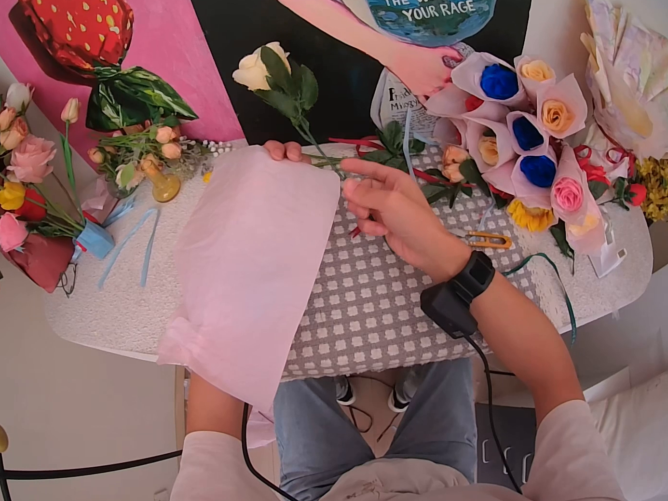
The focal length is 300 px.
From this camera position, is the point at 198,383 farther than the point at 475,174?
No

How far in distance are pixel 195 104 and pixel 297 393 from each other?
603 millimetres

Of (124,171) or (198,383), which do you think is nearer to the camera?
(198,383)

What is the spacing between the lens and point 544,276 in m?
0.355

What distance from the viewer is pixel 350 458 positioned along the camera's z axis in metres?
0.522

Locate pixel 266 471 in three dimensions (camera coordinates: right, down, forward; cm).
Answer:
(-25.3, 86.4, 90.4)

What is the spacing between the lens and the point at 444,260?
0.296 metres

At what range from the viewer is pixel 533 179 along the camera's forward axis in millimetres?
356

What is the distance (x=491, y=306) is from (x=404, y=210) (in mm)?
147

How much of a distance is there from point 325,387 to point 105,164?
0.654m

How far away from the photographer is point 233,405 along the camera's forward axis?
277mm

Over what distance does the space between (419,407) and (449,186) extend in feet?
1.531

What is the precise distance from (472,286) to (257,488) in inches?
12.22

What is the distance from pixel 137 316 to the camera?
1.252 feet

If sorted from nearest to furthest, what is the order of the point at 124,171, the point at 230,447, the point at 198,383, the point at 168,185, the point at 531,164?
the point at 230,447 → the point at 198,383 → the point at 531,164 → the point at 124,171 → the point at 168,185

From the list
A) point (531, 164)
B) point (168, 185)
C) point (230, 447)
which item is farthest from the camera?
point (168, 185)

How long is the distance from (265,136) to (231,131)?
8.8 cm

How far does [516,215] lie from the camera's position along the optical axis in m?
0.391

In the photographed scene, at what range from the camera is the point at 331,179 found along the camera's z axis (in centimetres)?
34.3

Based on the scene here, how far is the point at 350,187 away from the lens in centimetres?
31.7

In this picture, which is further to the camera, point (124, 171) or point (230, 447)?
point (124, 171)

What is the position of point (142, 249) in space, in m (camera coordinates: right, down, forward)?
(-0.323, -0.001, 0.428)

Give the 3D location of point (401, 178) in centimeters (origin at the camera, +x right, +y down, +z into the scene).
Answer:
(7.5, -8.0, 31.9)
